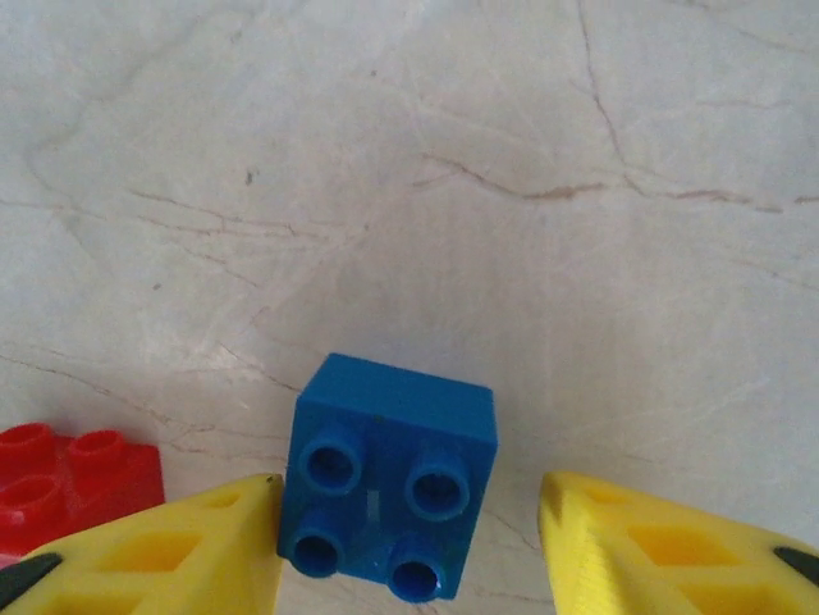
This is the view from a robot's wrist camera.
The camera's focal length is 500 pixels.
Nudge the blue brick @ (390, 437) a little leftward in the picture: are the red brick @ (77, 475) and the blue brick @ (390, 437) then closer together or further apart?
closer together
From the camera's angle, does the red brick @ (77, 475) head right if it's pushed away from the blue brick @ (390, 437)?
no
